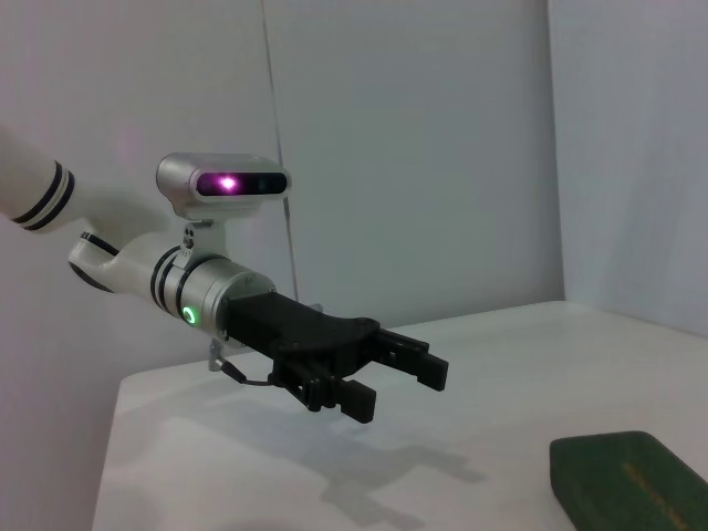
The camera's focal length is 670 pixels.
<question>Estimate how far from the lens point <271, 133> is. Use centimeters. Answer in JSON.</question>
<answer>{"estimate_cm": 78.3}</answer>
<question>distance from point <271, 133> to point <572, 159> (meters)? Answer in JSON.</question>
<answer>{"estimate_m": 0.393}</answer>
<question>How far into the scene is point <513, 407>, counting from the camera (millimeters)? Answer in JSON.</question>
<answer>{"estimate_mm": 575}</answer>
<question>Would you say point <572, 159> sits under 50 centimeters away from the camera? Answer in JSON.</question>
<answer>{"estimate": false}</answer>
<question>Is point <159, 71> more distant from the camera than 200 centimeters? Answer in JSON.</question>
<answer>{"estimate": false}</answer>
